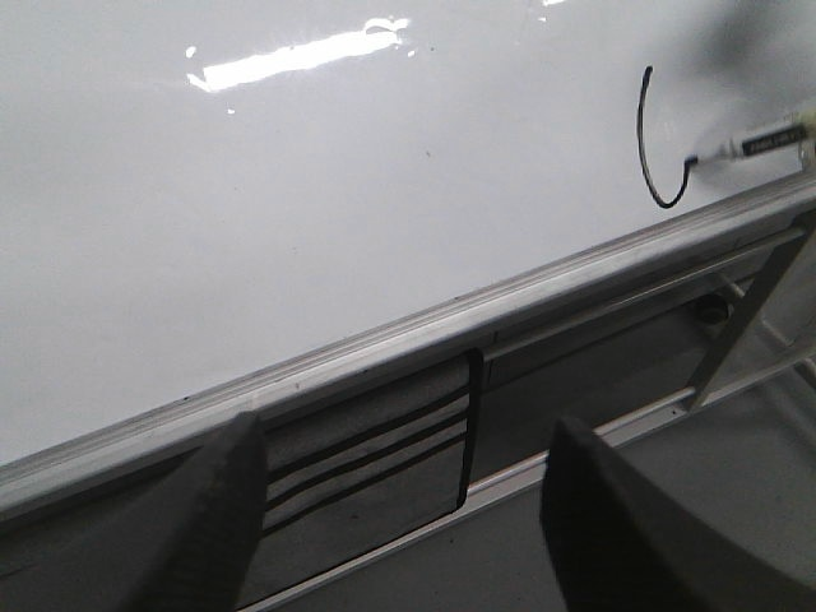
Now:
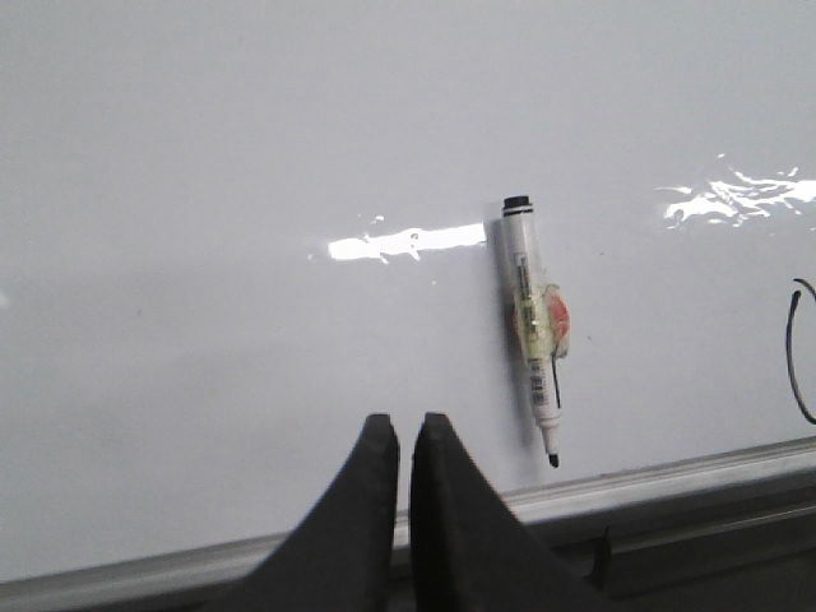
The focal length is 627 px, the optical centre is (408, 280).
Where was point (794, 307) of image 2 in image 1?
[646, 85]
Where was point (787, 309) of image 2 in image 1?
[639, 88]
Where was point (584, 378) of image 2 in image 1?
[427, 199]
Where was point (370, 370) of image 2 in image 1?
[171, 230]
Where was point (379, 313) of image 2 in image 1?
[166, 159]
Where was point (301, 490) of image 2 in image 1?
[120, 376]
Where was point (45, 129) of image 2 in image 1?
out of view
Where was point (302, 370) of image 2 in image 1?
[82, 244]
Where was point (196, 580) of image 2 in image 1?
[18, 492]
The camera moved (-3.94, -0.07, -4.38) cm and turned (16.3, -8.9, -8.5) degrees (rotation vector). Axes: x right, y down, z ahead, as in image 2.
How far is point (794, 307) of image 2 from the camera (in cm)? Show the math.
Match in image 1: (646, 85)
Lens distortion: small
With the camera's turn undone = (646, 85) rotated by (-16.3, 8.9, 8.5) degrees = (768, 307)
Shift in x = 768 - 794 = -26 px
Pixels from centre = 768 - 408 = 360 px
Depth = (focal length * move right - pixels from centre * move ahead) / shift = (627 * (-3.94) - 360 * (-4.38)) / (-26) = (-2470.38 - (-1576.8)) / (-26) = -893.58 / (-26) = 34.4 cm
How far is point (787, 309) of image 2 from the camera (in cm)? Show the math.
Match in image 1: (639, 88)
Lens distortion: small
With the camera's turn undone = (639, 88) rotated by (-16.3, 8.9, 8.5) degrees = (760, 309)
Shift in x = 760 - 787 = -27 px
Pixels from centre = 760 - 408 = 352 px
Depth = (focal length * move right - pixels from centre * move ahead) / shift = (627 * (-3.94) - 352 * (-4.38)) / (-27) = (-2470.38 - (-1541.76)) / (-27) = -928.62 / (-27) = 34.4 cm
